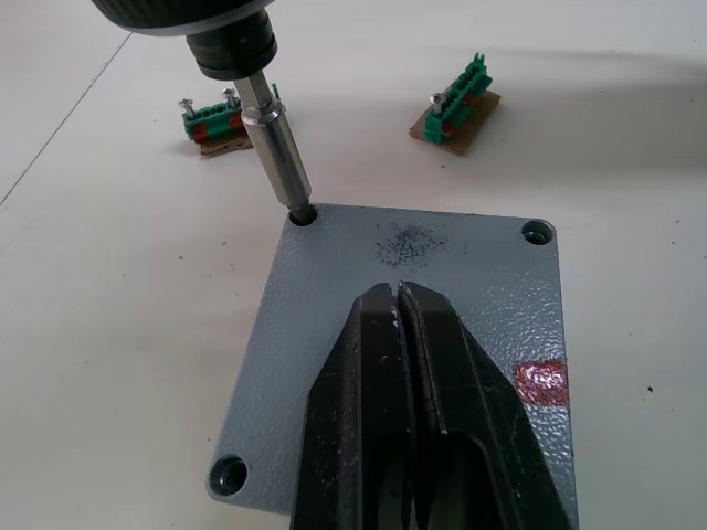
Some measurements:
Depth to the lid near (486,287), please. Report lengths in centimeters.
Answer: 10.3 centimeters
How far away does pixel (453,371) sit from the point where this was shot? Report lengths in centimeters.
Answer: 6.6 centimeters
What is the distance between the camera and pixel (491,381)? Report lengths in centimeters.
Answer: 6.7 centimeters
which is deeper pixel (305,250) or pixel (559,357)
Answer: pixel (305,250)
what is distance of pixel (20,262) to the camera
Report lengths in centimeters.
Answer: 20.1 centimeters
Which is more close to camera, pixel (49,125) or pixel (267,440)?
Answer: pixel (267,440)
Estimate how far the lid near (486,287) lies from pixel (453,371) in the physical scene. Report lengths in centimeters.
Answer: 4.2 centimeters
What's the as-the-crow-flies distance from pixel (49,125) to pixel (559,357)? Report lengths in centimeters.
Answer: 29.5 centimeters
